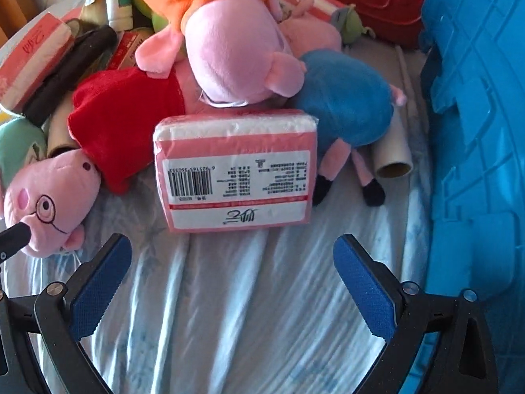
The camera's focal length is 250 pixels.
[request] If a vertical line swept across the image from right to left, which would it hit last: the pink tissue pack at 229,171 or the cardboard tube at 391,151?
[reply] the pink tissue pack
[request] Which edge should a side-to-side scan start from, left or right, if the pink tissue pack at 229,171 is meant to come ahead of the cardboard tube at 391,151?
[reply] left
